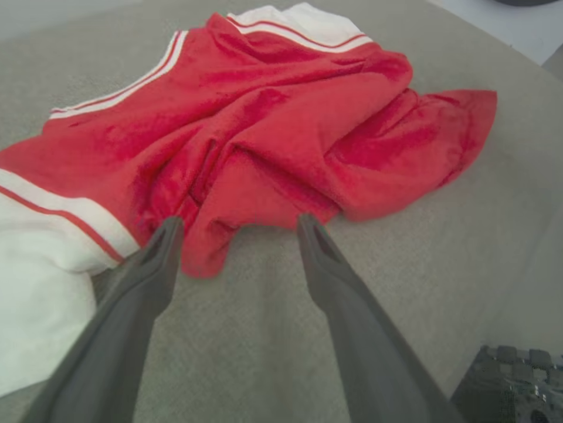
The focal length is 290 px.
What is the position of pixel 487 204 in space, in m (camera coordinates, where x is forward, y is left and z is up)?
(0.247, -0.168, 0.006)

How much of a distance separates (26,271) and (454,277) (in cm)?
25.2

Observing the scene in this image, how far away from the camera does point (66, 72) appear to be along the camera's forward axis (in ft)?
0.71

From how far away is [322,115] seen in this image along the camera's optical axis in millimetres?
186

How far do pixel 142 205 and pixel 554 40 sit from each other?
137.7 centimetres

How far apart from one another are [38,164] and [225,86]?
143mm

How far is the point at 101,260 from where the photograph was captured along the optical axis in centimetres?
14.0

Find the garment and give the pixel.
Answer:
(243, 128)

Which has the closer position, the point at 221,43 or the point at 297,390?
the point at 297,390

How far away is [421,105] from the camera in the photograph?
0.26m

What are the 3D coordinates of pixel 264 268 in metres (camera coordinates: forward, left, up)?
(0.173, 0.011, -0.034)

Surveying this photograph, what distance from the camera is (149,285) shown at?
73mm

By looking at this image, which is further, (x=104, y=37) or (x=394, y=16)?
(x=394, y=16)

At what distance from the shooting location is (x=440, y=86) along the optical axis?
1.017ft

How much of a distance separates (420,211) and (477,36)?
337 mm

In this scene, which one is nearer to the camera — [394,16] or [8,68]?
[8,68]

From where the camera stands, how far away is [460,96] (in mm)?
272

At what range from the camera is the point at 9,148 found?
15.6 cm
